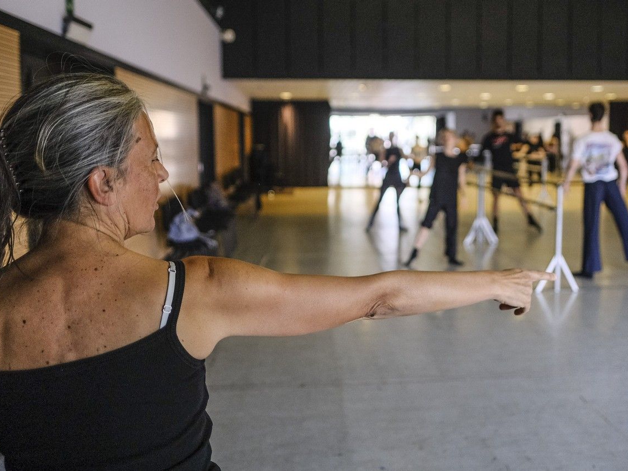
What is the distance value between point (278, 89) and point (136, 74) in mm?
9305

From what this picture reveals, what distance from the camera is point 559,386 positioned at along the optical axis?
3.86 metres

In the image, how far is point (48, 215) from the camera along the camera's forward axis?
1.14 meters

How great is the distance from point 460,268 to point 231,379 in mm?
4035

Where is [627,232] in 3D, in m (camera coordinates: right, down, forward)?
(3.18, -0.03, 6.82)

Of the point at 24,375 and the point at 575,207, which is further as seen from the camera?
the point at 575,207

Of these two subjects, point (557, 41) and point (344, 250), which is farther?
point (557, 41)

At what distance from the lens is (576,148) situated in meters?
6.58

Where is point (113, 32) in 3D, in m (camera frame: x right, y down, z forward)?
(-1.66, -1.69, 5.54)

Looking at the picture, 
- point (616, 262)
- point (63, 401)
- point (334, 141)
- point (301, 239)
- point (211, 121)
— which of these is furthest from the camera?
point (334, 141)

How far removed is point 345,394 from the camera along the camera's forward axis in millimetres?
3759

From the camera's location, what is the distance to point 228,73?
1227 centimetres

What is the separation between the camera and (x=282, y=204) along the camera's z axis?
15245 mm

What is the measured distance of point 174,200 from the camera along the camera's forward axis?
7465mm

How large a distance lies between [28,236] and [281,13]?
11430 mm

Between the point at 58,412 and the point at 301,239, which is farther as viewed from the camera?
the point at 301,239

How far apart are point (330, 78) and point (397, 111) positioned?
1800 cm

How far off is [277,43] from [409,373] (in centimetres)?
916

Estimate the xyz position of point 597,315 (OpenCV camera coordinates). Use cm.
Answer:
(229, 64, 541)

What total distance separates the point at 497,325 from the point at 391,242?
429cm

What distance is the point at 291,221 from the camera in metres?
12.0

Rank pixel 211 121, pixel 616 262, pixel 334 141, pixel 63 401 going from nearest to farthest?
pixel 63 401
pixel 616 262
pixel 211 121
pixel 334 141

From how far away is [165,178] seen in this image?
1.22m
